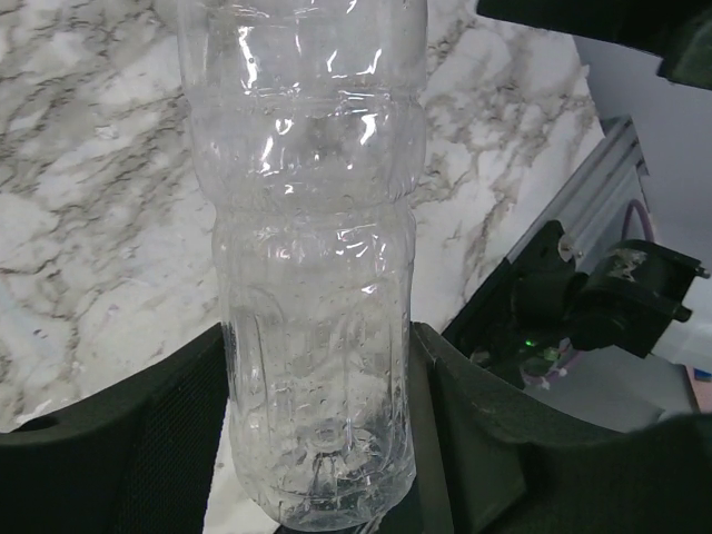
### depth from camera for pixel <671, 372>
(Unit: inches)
29.0 in, roughly.

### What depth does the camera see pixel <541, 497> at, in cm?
Around 5.5 cm.

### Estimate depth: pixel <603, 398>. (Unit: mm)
Its depth is about 611 mm.

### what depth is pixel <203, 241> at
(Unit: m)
0.300 m from the camera.

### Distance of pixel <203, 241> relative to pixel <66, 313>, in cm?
8.6 cm

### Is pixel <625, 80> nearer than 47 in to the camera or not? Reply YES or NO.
YES

